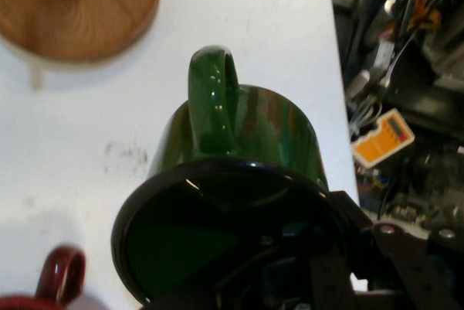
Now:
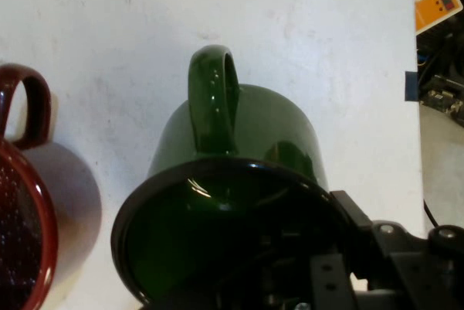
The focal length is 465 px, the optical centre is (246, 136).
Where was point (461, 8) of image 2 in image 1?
[413, 139]
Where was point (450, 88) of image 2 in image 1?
[412, 204]
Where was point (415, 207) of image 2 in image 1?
out of view
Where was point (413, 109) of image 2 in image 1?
hidden
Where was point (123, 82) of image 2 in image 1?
hidden
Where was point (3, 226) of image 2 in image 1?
out of view
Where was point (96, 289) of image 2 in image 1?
out of view
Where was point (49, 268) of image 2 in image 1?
out of view
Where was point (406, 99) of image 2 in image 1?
hidden
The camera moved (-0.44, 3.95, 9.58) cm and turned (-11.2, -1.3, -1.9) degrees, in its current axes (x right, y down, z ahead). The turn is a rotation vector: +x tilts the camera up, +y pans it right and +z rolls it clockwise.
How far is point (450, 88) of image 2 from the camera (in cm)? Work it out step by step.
Match in image 1: (412, 204)
Lens distortion: small
Without the rotation = (412, 204) rotated by (11.2, 1.3, 1.9) degrees = (421, 118)
Parallax in y = 118 - 88 = 30 px
Pixels from centre = 118 - 136 = -18 px
Depth = (focal length * move down - pixels from centre * move ahead) / parallax = (465 * 3.95 - (-18) * 9.58) / 30 = (1836.75 - (-172.44)) / 30 = 2009.19 / 30 = 67.0 cm
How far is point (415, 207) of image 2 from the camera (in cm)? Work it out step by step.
Match in image 1: out of view, so can't triangulate
Depth by eye ~ 27.4 cm
